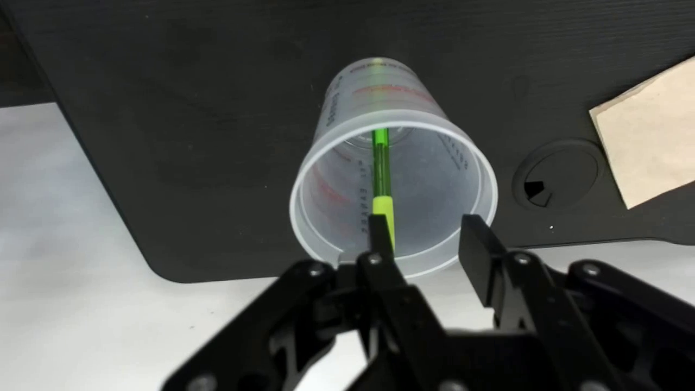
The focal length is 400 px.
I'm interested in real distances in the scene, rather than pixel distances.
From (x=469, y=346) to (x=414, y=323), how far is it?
1.4 centimetres

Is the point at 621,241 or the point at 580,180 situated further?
the point at 621,241

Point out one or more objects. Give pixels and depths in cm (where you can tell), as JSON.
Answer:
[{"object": "clear cup", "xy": [440, 184]}, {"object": "green-yellow pen", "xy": [381, 174], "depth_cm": 21.3}, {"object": "round cable cover", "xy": [559, 174]}]

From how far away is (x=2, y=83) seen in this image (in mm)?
904

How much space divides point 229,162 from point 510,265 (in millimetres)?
217

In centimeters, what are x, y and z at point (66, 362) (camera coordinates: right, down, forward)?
(-33.2, 19.3, 46.7)

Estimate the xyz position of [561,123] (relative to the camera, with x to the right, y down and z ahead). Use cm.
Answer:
(14.6, -5.1, 27.6)

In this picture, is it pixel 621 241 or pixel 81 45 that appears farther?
pixel 621 241

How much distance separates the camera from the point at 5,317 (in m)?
0.510

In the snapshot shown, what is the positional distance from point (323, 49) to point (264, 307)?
181 mm

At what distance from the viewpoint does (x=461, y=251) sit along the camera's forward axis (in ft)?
0.544

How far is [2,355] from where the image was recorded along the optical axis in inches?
18.85

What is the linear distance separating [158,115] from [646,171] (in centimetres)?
35.2

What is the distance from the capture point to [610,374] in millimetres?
73

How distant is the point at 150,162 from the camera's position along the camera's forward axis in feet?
0.934

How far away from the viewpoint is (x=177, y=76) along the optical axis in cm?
24.7

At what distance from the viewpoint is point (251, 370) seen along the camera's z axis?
0.274 feet

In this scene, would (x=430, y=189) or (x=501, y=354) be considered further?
(x=430, y=189)
